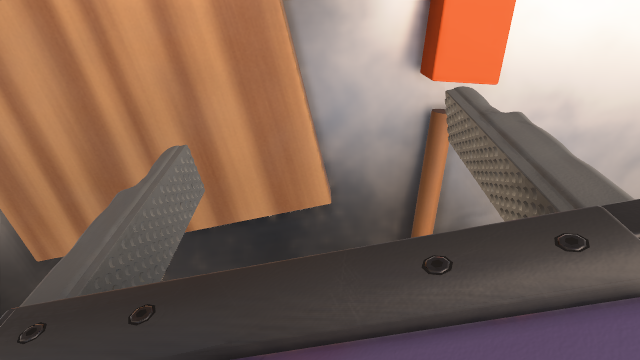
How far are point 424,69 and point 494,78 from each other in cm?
5.2

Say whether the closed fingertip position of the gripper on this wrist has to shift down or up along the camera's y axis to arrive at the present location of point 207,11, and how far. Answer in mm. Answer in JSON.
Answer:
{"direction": "up", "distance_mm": 107}

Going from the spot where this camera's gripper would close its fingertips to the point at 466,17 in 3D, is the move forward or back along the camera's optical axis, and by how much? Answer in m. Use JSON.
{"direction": "forward", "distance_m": 0.111}

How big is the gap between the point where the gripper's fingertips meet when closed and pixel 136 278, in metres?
0.092

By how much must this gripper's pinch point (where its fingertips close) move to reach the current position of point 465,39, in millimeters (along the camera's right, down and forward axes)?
(104, -84, 116)

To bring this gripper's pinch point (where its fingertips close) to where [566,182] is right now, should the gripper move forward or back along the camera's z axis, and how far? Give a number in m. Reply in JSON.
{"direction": "back", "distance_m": 0.088}

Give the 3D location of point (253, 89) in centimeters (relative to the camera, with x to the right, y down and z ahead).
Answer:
(-5.3, -7.2, 33.9)

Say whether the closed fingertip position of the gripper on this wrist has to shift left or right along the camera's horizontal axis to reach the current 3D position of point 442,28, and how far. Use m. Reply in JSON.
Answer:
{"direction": "right", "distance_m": 0.087}

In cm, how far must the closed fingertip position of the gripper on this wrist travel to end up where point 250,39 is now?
17.1

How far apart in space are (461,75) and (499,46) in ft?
0.105

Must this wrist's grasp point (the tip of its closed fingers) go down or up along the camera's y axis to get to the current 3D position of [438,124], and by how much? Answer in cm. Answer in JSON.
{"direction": "up", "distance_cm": 3.1}

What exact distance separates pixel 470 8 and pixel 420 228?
7.56 inches

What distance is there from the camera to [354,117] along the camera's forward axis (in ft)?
1.226

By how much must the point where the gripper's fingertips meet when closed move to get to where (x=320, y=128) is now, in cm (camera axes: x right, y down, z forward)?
(0.1, -3.0, 19.4)

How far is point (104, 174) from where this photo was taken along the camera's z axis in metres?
0.375

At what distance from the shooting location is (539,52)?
13.69 inches

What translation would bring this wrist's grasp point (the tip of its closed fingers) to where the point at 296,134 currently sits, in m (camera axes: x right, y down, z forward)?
(-0.019, -0.022, 0.173)

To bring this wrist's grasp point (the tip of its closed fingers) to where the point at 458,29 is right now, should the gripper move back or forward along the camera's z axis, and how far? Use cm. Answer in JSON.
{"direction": "forward", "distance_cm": 11.4}

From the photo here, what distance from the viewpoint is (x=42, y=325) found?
76mm

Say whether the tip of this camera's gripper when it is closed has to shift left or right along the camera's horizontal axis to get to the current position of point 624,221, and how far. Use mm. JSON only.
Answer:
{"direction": "right", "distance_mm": 59}
